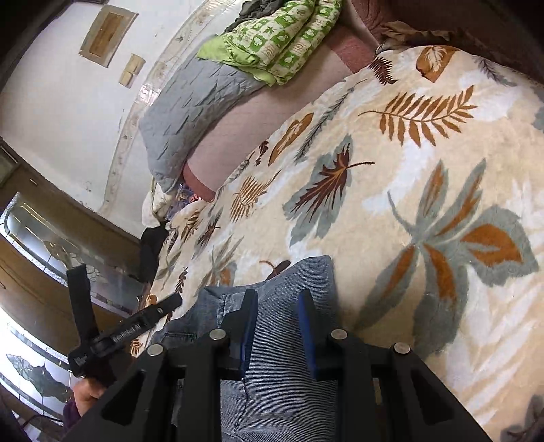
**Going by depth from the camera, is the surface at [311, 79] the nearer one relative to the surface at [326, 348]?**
no

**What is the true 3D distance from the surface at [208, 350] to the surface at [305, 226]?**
21.3 cm

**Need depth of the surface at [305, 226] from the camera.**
26.2 cm

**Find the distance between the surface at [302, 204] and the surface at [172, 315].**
43.8 cm

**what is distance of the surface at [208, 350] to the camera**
6.7 cm

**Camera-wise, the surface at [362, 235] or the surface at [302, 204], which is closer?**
the surface at [362, 235]

